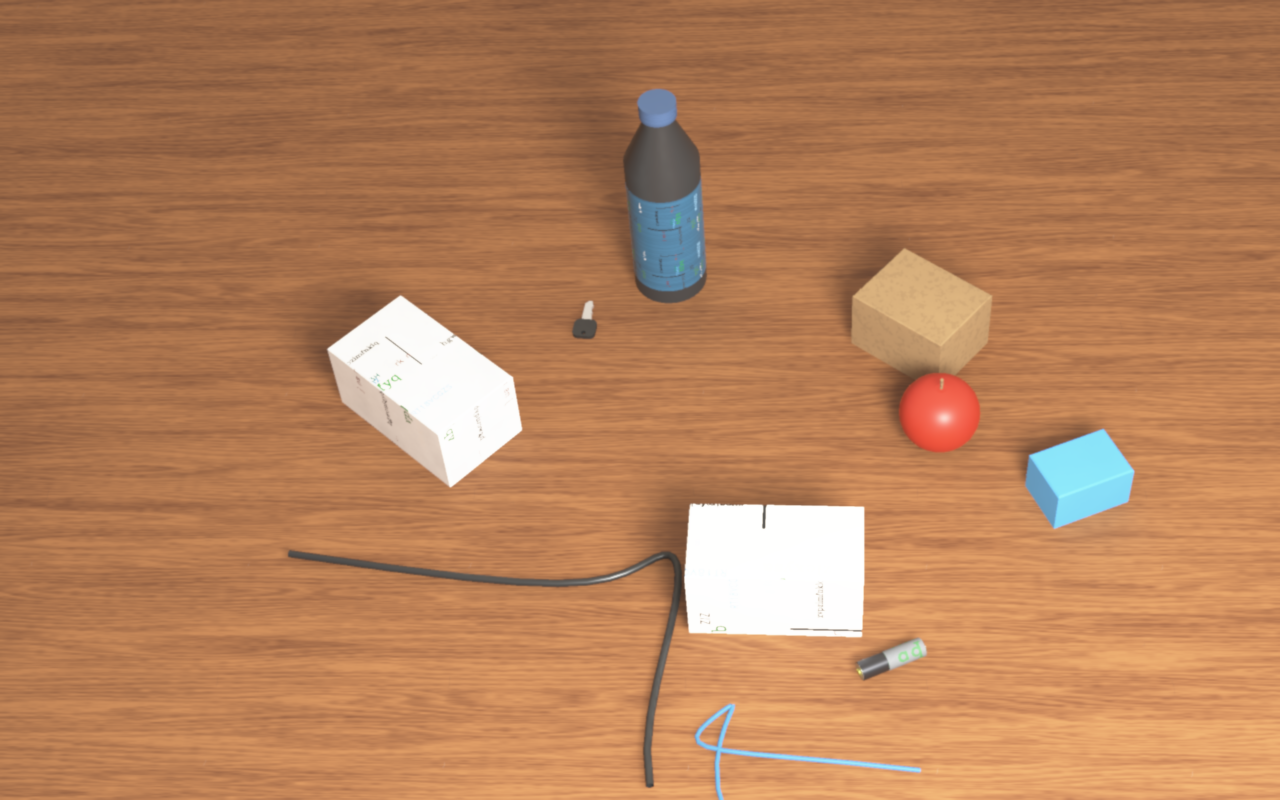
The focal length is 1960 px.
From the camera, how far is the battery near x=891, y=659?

Roughly 139 centimetres.

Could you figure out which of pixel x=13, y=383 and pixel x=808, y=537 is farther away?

Pixel x=13, y=383.

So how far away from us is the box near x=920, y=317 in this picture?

Roughly 154 centimetres.

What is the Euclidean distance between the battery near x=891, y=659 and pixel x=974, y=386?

Roughly 28 centimetres.

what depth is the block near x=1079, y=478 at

Roughly 145 centimetres.

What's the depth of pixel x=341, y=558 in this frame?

Roughly 149 centimetres.

